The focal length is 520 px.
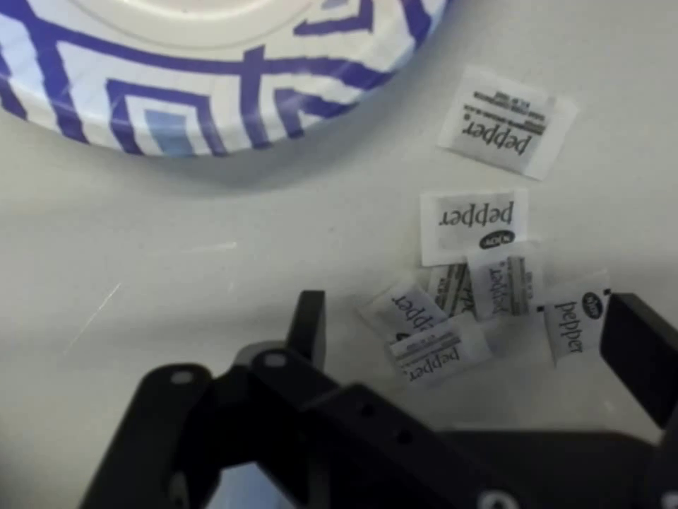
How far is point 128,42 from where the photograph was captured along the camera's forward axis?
0.144 metres

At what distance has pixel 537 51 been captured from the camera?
0.498ft

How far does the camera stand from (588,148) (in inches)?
6.47

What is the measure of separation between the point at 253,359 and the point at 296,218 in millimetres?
71

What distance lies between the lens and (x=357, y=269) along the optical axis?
0.185 metres

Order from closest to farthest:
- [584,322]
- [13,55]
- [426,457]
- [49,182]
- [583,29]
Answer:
[426,457] < [13,55] < [583,29] < [49,182] < [584,322]

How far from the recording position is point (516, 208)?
0.570ft

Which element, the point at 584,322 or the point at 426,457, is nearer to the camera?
the point at 426,457

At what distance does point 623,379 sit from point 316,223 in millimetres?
106

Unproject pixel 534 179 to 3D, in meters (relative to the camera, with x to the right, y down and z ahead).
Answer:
(0.065, -0.025, 0.169)

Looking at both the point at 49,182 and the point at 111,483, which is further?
the point at 49,182

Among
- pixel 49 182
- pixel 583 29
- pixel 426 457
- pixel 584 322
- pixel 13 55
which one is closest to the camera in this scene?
pixel 426 457

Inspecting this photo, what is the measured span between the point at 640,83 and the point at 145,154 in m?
0.145

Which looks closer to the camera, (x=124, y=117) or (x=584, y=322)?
(x=124, y=117)

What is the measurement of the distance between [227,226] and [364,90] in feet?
0.253

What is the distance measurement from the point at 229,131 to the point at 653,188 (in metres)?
0.140

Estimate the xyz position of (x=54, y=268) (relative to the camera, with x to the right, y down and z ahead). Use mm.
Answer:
(-99, 5, 187)

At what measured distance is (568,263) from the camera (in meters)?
0.183

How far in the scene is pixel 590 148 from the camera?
0.539ft

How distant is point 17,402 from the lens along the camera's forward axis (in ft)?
0.705

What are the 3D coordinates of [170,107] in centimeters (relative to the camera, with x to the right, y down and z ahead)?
(-4.1, -3.6, 13.0)

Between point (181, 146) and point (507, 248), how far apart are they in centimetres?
11.3

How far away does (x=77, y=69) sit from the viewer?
0.434 ft
